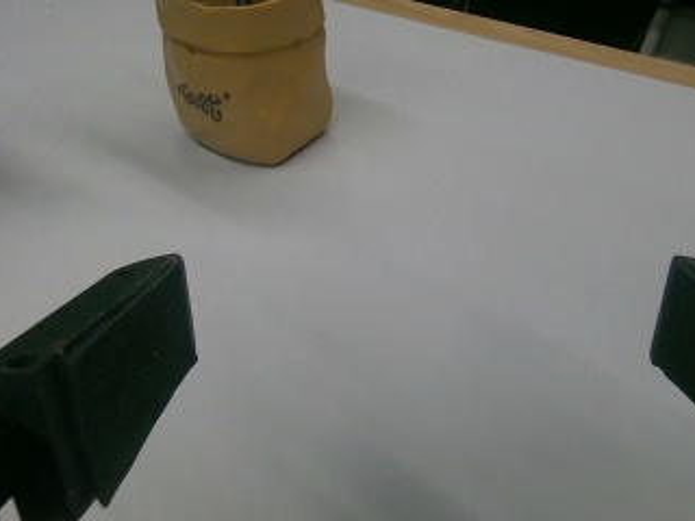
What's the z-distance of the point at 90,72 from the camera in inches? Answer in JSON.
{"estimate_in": 13}

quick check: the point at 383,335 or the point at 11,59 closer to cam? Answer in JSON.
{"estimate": "point at 383,335"}

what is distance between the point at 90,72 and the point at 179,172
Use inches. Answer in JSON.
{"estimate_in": 6}

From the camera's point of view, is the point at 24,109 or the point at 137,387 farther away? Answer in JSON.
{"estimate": "point at 24,109"}

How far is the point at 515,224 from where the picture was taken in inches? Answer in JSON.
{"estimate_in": 8}

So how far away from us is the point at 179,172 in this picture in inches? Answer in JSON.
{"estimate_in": 10}

